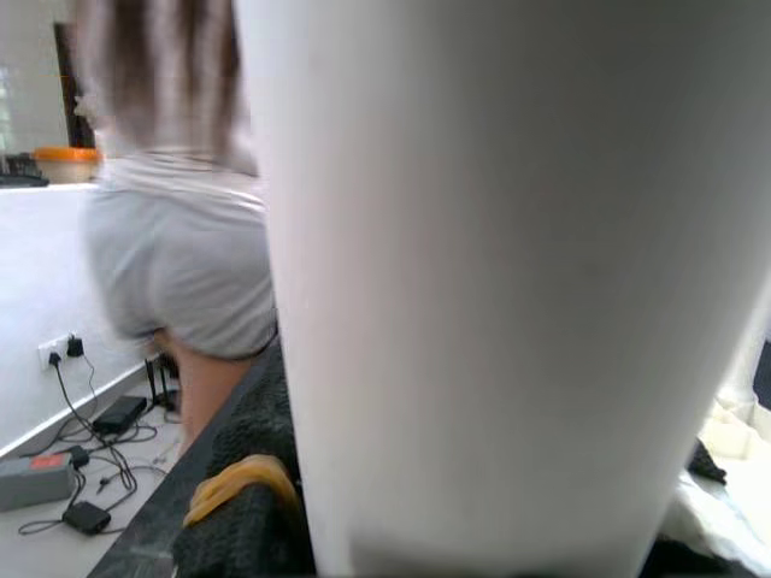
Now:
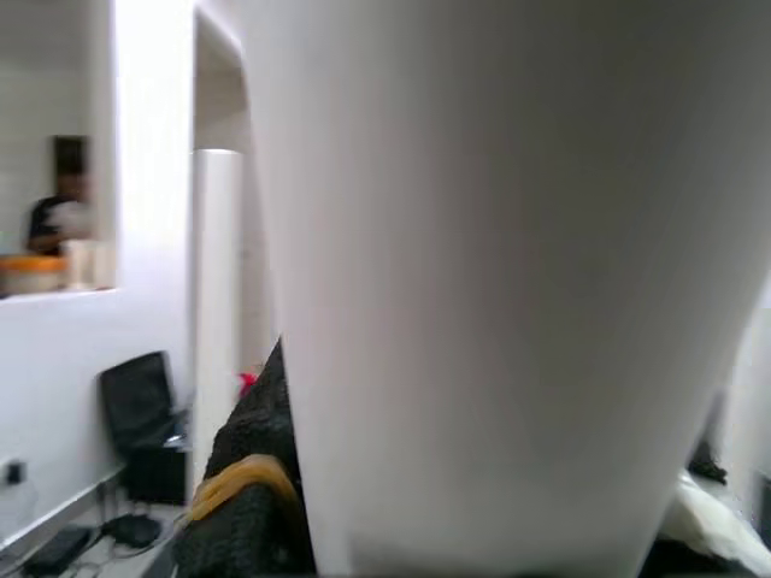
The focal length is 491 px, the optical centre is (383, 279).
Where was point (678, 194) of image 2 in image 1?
out of view
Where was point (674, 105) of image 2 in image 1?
out of view
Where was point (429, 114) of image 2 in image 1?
out of view
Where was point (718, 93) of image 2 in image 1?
out of view
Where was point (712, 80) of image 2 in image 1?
out of view
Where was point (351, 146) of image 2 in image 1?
out of view
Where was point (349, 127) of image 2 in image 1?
out of view
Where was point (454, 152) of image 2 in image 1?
out of view
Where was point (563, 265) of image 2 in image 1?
out of view
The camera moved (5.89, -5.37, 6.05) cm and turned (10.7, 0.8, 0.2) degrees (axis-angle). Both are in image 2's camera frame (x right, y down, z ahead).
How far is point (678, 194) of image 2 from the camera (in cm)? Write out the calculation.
Match in image 1: out of view, so can't triangulate
Depth by eye: about 4.6 cm
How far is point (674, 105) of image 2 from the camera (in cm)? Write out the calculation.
Match in image 1: out of view, so can't triangulate
Depth by eye: about 4.5 cm
